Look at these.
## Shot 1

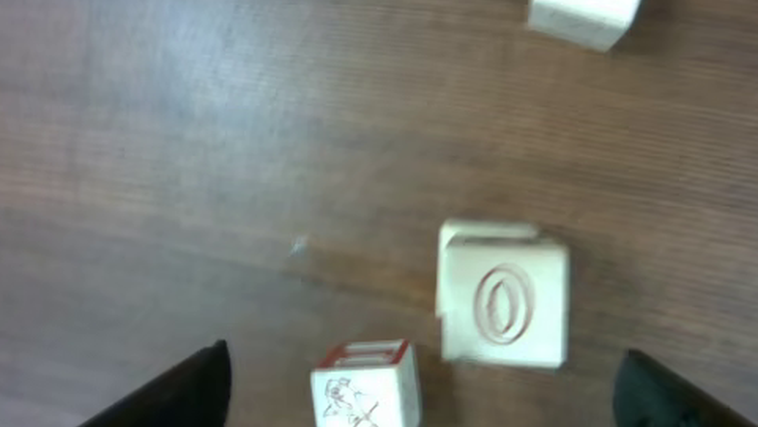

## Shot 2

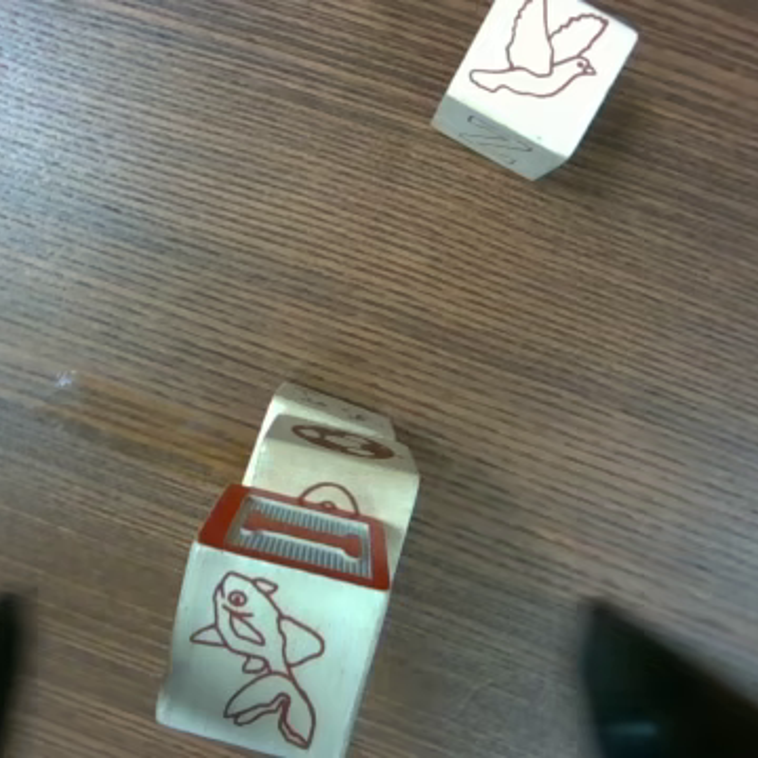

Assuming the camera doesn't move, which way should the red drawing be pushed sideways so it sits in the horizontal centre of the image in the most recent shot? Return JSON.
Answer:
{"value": "right"}
